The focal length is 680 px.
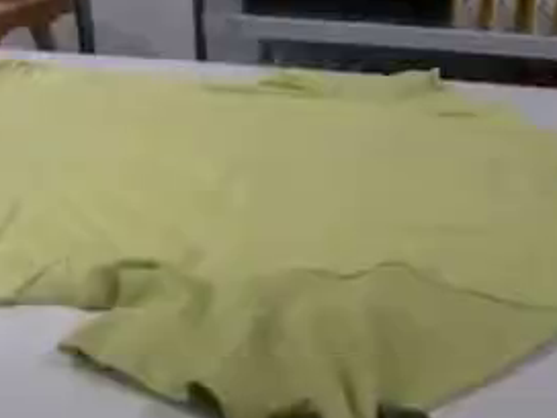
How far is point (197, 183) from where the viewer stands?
1.408 ft

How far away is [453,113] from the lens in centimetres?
56.5

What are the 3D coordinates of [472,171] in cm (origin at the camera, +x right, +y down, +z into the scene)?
(12.8, -2.5, 44.4)

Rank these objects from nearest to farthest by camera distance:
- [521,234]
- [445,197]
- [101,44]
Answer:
1. [521,234]
2. [445,197]
3. [101,44]

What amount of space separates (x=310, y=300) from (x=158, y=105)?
1.152ft

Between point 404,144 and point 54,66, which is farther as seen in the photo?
point 54,66

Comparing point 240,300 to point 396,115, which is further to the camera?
point 396,115

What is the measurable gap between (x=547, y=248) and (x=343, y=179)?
0.463ft

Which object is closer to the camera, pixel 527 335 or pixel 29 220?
pixel 527 335

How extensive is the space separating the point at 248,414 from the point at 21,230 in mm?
202

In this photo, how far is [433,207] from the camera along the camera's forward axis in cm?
39.2

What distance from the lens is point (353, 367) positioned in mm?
238

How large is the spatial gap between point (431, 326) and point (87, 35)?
6.973 ft

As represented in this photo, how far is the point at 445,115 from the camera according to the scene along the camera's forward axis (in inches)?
22.27

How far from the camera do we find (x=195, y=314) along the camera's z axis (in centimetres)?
27.7

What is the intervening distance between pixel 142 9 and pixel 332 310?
2.024 meters

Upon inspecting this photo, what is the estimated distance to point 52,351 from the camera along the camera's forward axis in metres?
0.270

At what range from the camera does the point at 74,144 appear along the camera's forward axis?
19.65 inches

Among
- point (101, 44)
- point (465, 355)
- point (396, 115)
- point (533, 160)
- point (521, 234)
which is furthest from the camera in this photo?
point (101, 44)

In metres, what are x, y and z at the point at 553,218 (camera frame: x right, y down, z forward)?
(0.158, 0.005, 0.377)

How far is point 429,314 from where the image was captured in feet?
0.897

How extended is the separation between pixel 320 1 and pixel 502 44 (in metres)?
0.384

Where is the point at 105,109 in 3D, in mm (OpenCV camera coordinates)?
(-138, -78, 573)
